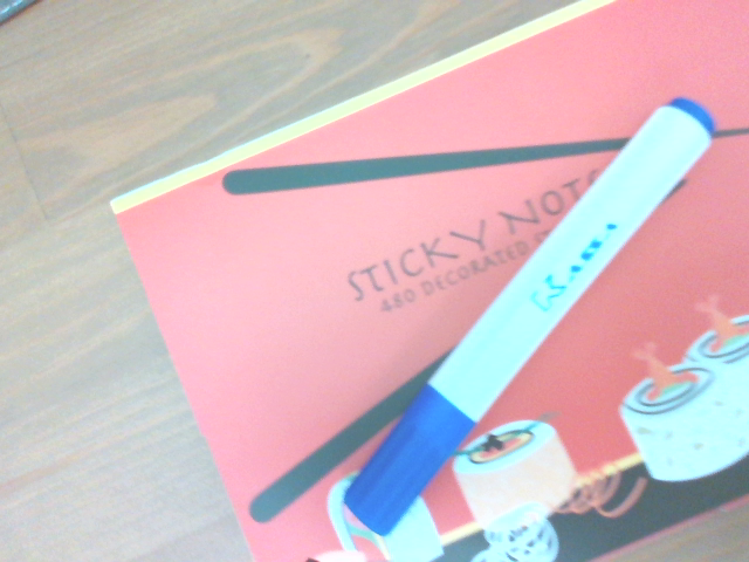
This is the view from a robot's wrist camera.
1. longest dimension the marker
13.1 centimeters
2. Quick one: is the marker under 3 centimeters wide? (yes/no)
yes
